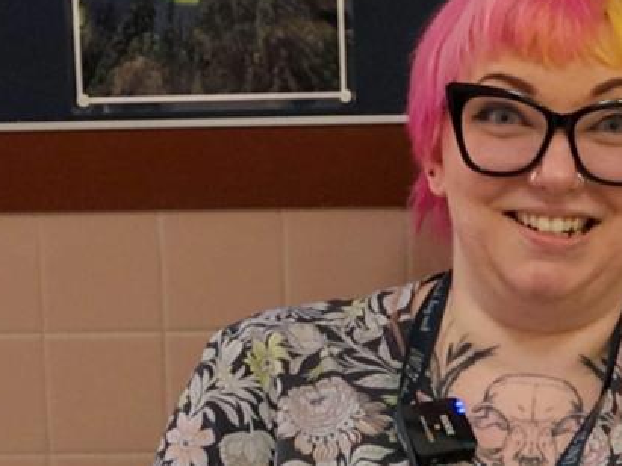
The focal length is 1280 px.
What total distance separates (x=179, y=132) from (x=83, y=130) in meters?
0.11

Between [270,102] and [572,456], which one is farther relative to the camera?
[270,102]

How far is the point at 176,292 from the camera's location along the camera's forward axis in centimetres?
158

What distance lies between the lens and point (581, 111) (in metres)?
1.16

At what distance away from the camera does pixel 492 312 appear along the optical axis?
1.26m

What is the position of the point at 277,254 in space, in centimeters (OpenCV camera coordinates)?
(-4, 3, 156)

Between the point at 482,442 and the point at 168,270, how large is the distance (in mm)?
507

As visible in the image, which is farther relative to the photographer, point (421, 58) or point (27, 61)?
point (27, 61)

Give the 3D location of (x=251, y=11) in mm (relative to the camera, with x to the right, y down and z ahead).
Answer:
(-66, -257, 1513)

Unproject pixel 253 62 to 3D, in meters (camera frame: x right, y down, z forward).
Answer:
(-0.07, -0.20, 1.52)

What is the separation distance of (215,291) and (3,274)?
0.26 m

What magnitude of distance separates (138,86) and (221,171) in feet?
0.45

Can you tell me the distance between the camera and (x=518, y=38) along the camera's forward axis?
46.4 inches

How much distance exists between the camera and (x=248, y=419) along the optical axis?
1267 mm

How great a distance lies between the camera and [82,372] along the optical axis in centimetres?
161

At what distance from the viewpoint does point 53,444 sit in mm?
1621

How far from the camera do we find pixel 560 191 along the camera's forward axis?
117 centimetres

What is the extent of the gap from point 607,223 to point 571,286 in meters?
0.07

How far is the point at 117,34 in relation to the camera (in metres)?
1.54

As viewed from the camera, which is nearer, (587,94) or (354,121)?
(587,94)

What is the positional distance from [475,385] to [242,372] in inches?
9.1
